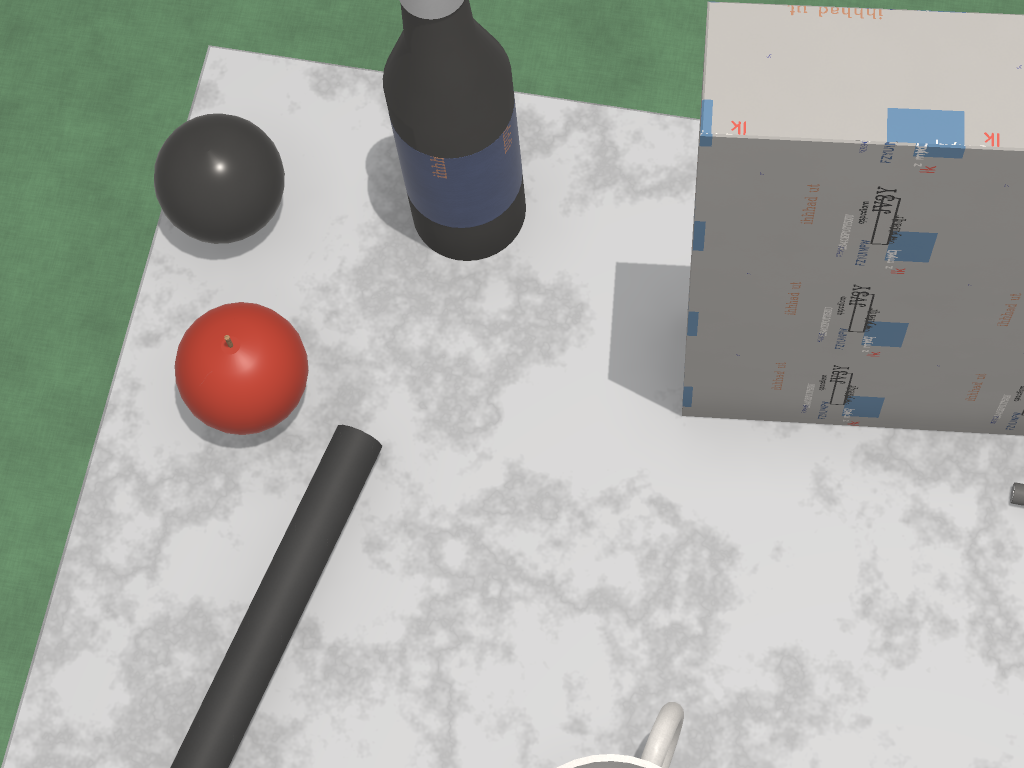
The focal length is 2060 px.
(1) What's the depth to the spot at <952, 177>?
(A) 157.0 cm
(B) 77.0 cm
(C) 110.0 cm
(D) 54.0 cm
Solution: B
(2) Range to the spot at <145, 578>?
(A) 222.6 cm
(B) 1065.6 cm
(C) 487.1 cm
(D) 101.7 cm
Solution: D
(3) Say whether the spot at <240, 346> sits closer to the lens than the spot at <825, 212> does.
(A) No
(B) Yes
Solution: A
